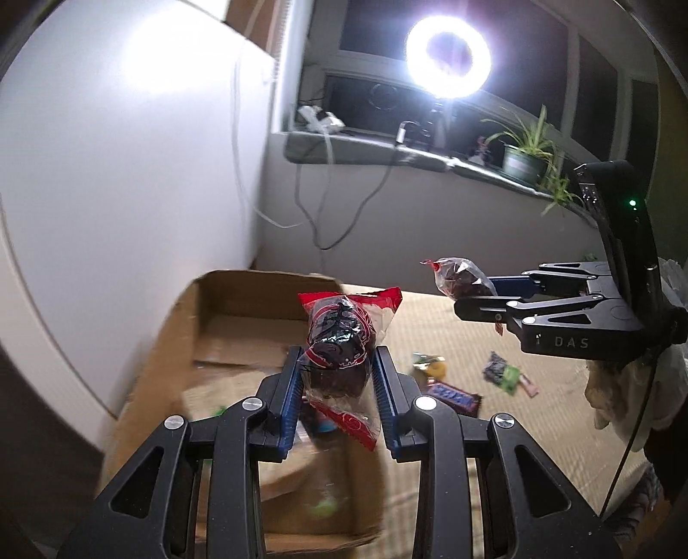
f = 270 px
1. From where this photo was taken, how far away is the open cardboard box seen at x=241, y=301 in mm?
302
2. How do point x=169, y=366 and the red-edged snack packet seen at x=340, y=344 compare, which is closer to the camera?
red-edged snack packet seen at x=340, y=344
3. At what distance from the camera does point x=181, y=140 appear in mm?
239
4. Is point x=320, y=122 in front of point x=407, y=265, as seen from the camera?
yes
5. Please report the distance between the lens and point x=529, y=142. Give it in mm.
597
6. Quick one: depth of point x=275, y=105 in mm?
534
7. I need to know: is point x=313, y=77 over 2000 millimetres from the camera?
no
